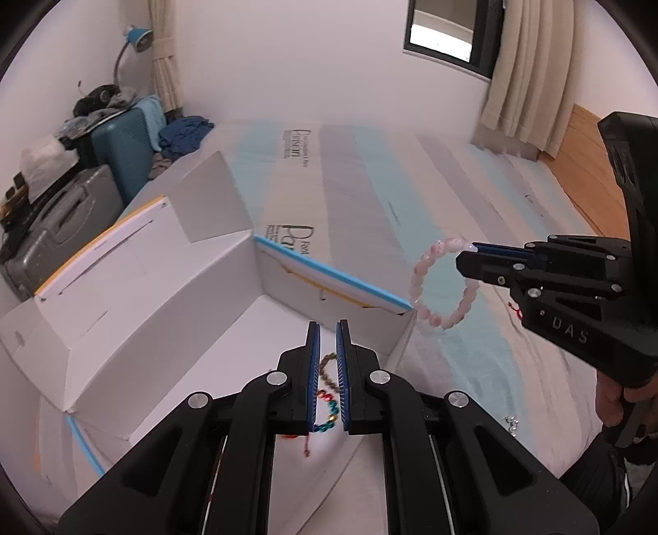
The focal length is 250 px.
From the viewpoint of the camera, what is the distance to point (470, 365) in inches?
13.15

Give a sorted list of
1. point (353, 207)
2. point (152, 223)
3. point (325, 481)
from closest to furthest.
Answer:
point (325, 481), point (152, 223), point (353, 207)

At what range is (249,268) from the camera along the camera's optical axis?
34.7 cm

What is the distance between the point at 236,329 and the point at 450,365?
0.33 m

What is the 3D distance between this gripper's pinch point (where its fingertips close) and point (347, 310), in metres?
0.19

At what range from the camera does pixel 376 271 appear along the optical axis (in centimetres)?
46.5

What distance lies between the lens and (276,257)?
0.33 meters

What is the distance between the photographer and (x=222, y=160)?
0.29 m

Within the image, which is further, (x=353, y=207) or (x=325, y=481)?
(x=353, y=207)

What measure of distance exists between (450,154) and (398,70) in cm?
44.9

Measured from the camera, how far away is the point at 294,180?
27.24 inches

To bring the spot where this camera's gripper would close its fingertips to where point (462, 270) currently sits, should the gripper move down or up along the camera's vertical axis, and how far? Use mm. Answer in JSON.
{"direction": "up", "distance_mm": 34}

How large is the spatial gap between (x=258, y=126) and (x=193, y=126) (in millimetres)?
271

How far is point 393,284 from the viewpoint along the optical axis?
447mm

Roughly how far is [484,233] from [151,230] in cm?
80.9

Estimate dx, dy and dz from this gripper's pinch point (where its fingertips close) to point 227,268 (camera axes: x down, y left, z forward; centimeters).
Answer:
(-3.8, 12.6, 17.6)

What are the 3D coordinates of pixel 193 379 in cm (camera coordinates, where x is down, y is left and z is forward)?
(14.8, 18.1, 28.8)

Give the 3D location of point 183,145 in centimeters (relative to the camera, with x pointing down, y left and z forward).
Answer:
(-48.1, 55.2, 77.4)

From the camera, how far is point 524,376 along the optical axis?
0.31 meters

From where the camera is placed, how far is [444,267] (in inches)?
19.40

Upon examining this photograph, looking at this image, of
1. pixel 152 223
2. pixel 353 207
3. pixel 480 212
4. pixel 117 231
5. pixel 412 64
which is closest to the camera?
pixel 117 231

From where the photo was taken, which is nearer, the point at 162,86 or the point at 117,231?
the point at 117,231

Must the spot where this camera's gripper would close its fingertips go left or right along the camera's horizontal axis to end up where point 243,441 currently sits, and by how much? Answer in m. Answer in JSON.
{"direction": "left", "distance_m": 0.020}

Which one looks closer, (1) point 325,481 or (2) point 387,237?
(1) point 325,481

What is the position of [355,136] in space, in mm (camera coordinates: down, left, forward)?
(-539, -115, 918)

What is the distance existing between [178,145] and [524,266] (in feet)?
3.47

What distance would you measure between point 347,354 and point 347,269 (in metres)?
0.38
